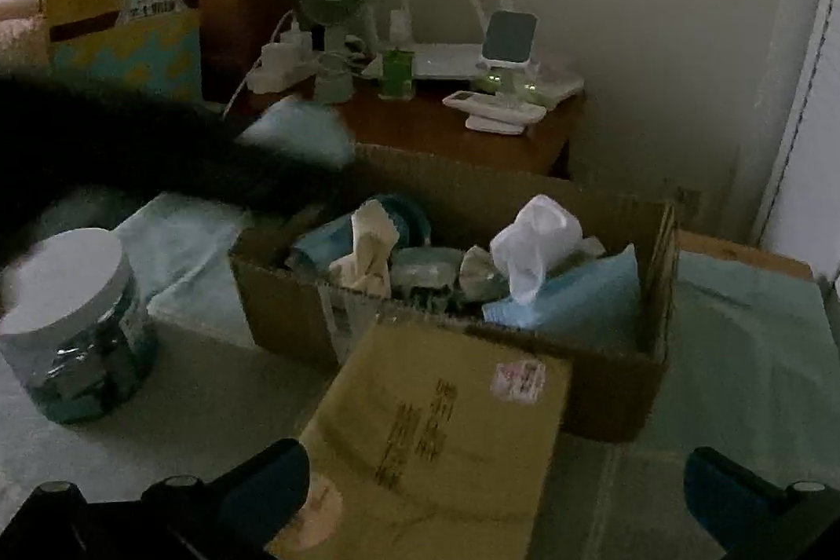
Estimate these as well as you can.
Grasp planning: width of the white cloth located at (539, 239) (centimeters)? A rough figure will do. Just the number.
3
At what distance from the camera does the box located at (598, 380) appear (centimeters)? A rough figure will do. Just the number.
26
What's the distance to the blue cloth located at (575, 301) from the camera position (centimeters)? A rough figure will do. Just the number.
28
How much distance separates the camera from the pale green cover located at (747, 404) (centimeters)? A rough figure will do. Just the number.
31
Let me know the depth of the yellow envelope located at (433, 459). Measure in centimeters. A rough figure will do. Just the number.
20
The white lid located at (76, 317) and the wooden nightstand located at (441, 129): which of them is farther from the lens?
wooden nightstand
